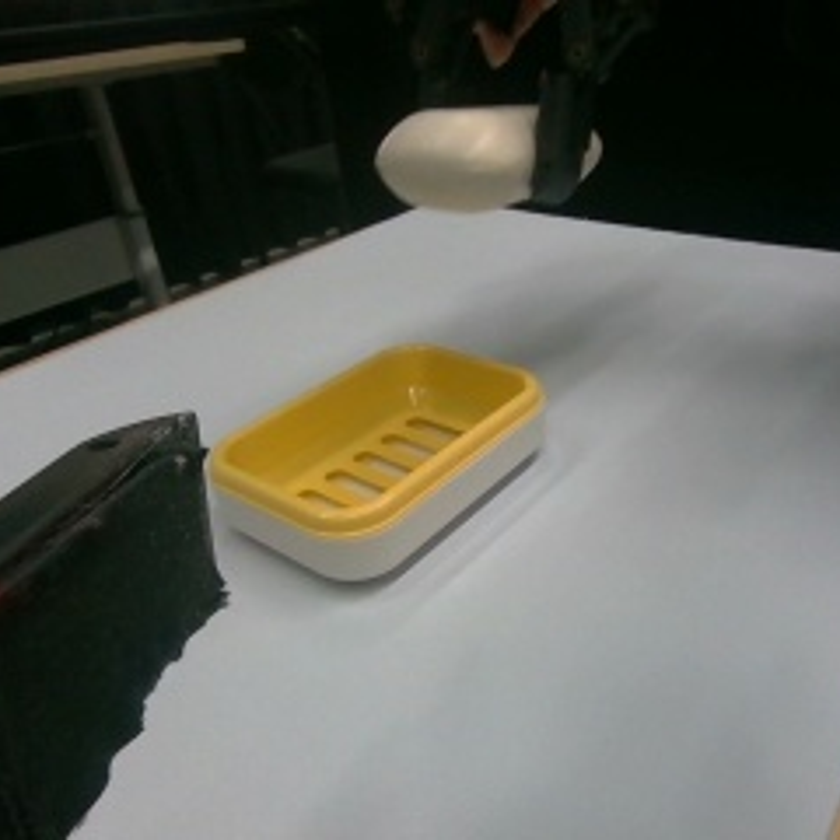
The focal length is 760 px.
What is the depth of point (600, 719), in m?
0.229
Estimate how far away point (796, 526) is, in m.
0.300
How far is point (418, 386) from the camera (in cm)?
37.9
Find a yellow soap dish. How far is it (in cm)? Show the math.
Location: (351, 474)
Endpoints: (252, 534), (534, 378)
Size in pixels = sqrt((534 - 252)^2 + (534 - 378)^2) = 322 px
Actual size ≈ 13.5 cm
Depth = focal length * actual size / size in pixels = 760 * 13.5 / 322 = 31.9 cm
